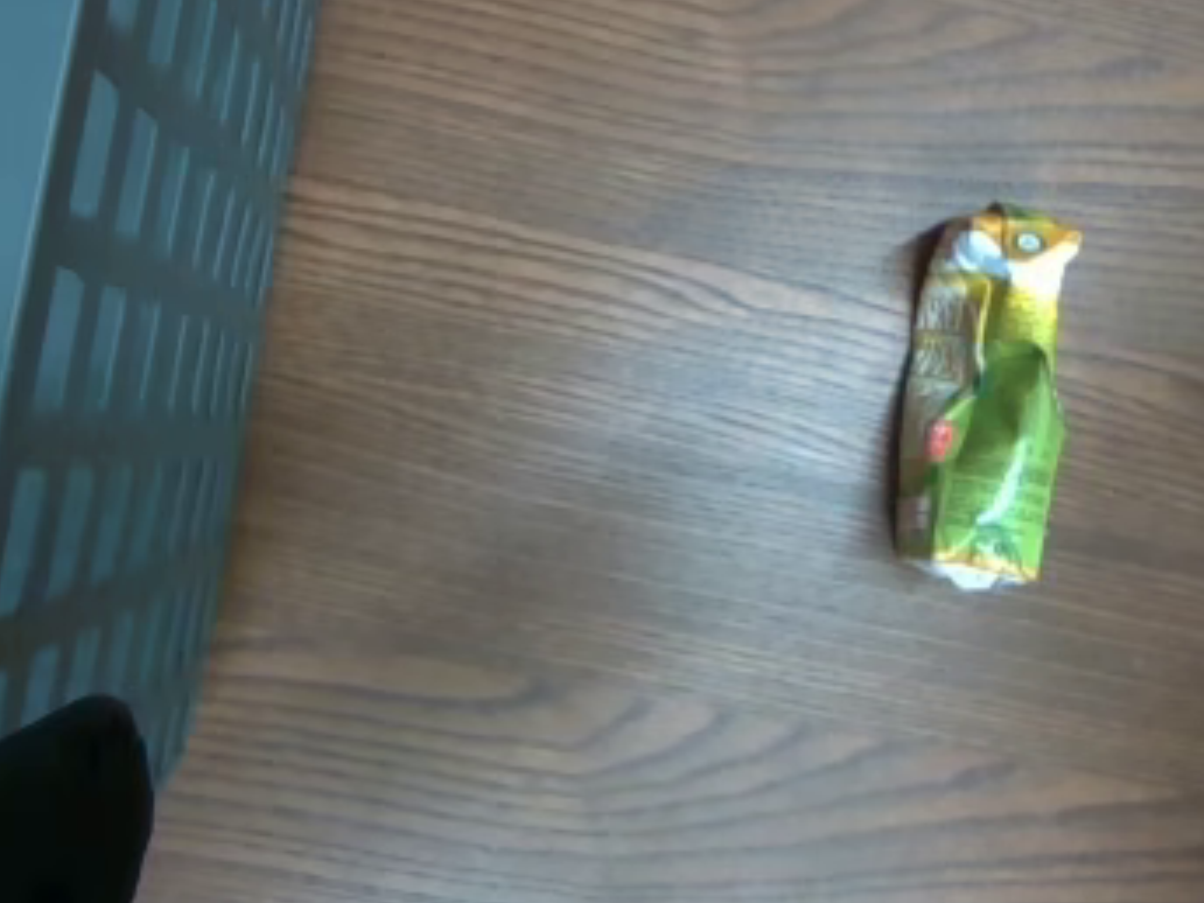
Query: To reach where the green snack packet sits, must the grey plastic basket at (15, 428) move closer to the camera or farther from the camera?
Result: farther
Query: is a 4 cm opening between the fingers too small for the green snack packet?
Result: yep
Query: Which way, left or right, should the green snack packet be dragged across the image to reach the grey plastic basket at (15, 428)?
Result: left
